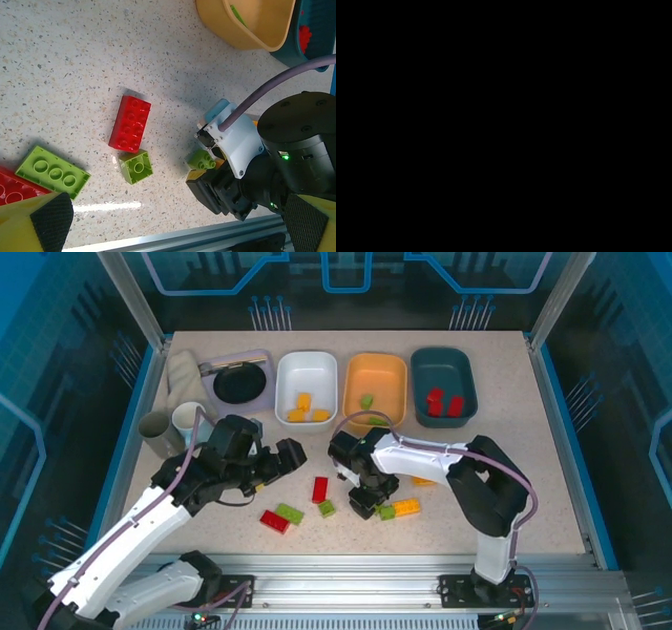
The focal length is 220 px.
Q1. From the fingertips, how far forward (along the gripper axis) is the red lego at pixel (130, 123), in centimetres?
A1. 16.3

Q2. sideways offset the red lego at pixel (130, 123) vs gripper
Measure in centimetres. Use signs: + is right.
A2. -5.7

